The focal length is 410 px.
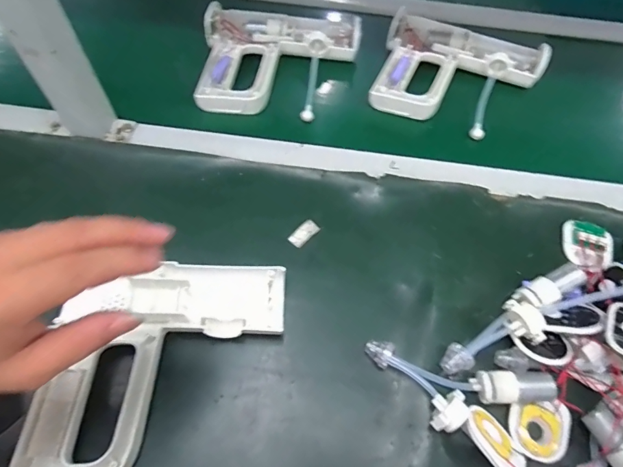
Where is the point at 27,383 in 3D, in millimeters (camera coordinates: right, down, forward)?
(-134, 71, 191)

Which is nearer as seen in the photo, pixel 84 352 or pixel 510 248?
pixel 84 352

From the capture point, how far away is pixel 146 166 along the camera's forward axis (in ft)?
1.482

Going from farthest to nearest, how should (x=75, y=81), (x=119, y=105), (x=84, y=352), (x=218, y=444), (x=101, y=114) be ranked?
(x=119, y=105) > (x=101, y=114) > (x=75, y=81) > (x=218, y=444) > (x=84, y=352)

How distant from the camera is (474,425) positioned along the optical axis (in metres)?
0.335

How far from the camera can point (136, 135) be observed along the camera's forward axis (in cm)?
50.2

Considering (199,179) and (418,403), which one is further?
(199,179)

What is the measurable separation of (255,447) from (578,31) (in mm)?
798

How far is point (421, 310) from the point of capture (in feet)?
1.337

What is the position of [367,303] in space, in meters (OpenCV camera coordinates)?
(0.056, 0.070, 0.410)

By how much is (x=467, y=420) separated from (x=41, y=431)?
1.110 feet

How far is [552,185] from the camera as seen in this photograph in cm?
48.5

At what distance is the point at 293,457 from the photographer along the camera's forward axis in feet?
1.130

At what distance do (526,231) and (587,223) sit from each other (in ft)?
0.229

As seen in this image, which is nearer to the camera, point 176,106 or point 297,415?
point 297,415

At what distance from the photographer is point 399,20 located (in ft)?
1.903

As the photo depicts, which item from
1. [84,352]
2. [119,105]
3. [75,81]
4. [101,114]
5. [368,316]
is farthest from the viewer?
[119,105]

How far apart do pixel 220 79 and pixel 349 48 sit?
0.193 metres

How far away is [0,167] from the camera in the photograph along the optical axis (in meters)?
0.468

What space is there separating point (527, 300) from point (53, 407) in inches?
16.70

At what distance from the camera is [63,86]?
44.7 cm

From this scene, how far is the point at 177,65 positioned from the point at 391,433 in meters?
0.623

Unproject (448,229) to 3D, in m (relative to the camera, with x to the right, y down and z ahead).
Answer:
(0.151, -0.004, 0.452)
